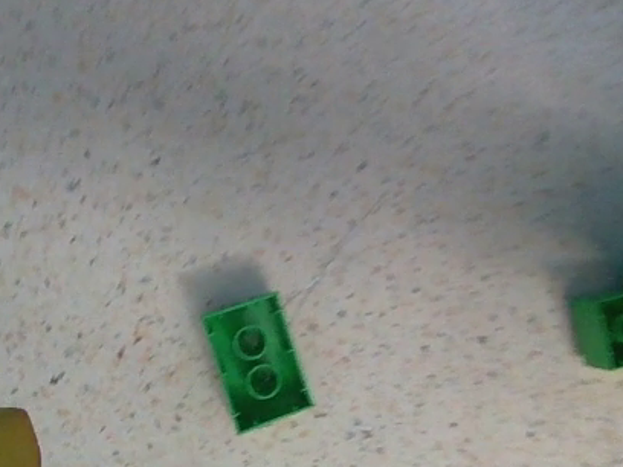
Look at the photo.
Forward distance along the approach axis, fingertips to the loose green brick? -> The forward offset of the loose green brick from the gripper's fingertips along the gripper's axis is 12.1 centimeters.
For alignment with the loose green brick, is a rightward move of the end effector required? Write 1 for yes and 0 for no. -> 0
